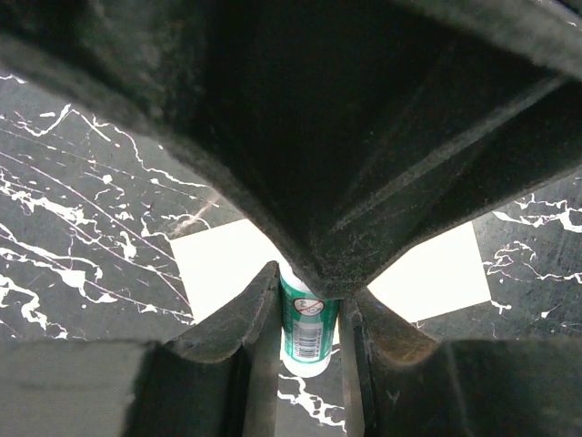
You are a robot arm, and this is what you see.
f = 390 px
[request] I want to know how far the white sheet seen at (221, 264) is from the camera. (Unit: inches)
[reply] ~11.7 in
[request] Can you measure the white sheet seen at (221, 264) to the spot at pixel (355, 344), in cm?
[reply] ~22.4 cm
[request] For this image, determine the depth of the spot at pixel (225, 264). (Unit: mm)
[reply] ~297 mm
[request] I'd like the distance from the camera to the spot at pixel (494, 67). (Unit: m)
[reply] ~0.046 m
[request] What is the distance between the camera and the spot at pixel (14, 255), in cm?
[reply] ~31.2 cm
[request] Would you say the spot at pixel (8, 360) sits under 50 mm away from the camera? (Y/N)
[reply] Y
